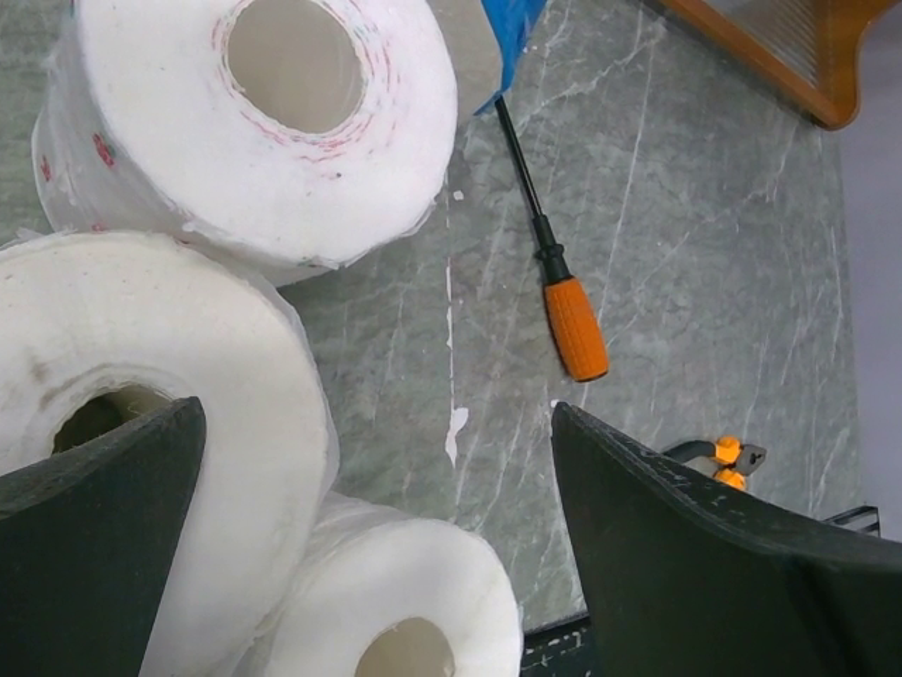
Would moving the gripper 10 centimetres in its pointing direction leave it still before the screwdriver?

yes

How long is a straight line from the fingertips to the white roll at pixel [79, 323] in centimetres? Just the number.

7.3

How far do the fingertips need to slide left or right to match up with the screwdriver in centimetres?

right 10.8

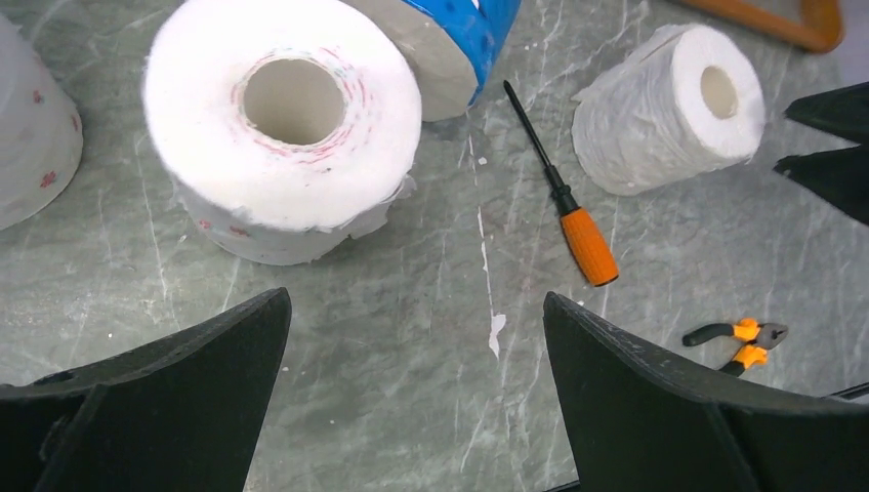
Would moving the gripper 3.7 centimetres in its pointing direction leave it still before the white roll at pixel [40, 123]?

yes

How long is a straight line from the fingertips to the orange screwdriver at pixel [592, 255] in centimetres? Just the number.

24.4

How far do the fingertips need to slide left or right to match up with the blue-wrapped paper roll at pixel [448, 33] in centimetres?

right 1.2

